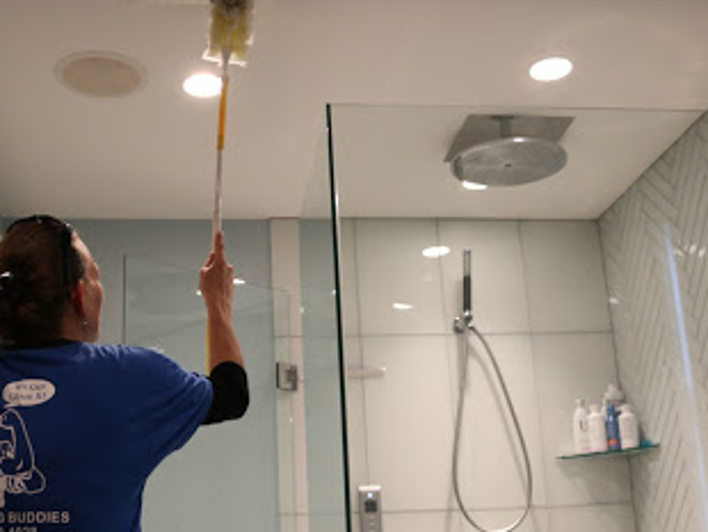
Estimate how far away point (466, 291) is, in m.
2.279
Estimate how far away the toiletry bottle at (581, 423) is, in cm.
222.9
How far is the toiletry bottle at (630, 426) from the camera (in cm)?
222.9
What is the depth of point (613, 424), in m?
2.223
